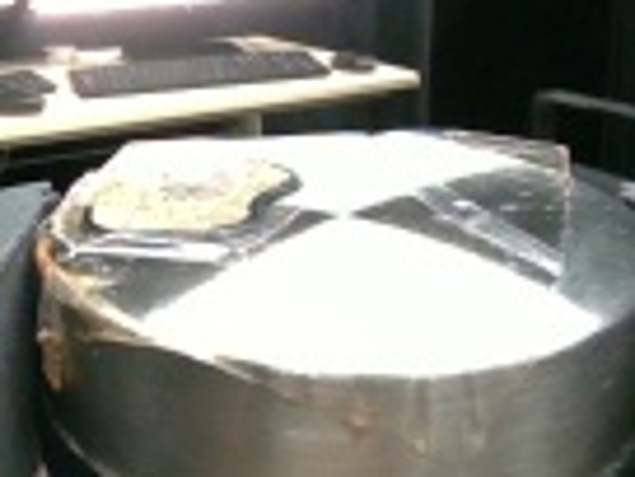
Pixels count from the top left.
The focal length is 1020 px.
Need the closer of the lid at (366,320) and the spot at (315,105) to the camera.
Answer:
the lid at (366,320)
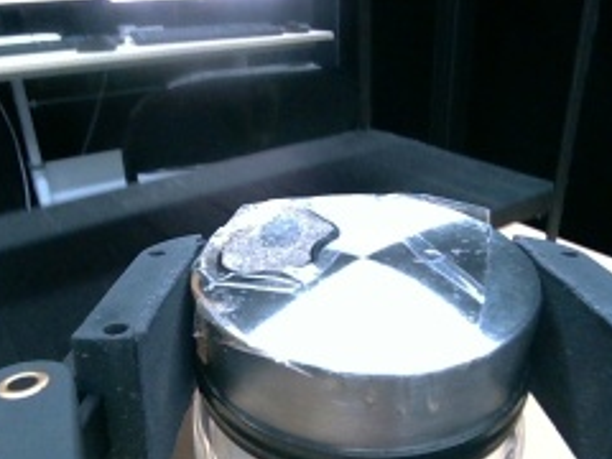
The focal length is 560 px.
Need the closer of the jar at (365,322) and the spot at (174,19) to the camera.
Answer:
the jar at (365,322)
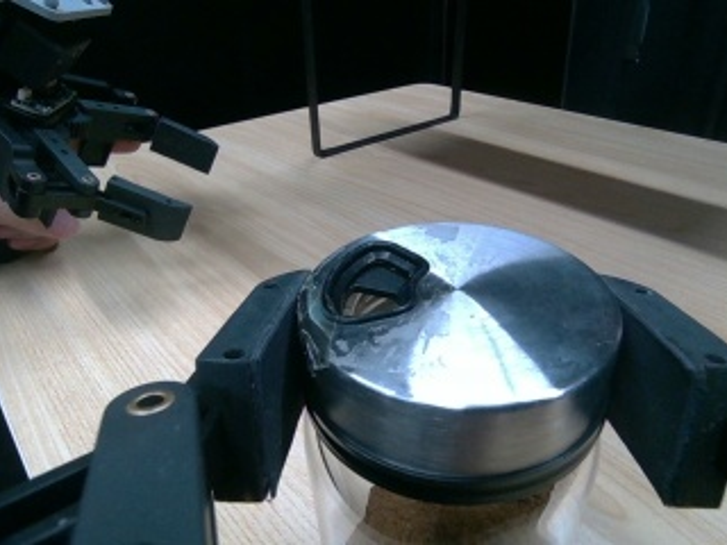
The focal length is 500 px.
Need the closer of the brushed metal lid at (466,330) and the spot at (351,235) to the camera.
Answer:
the brushed metal lid at (466,330)
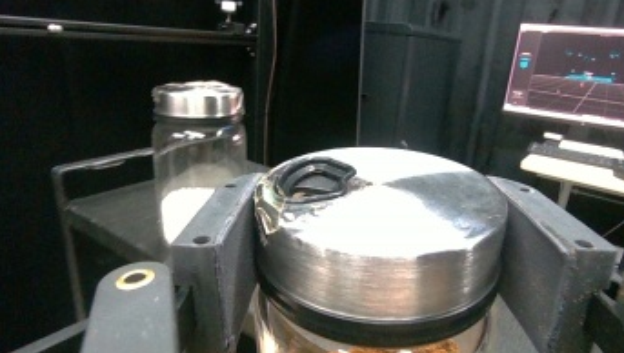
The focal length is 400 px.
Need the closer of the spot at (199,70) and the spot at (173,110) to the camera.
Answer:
the spot at (173,110)
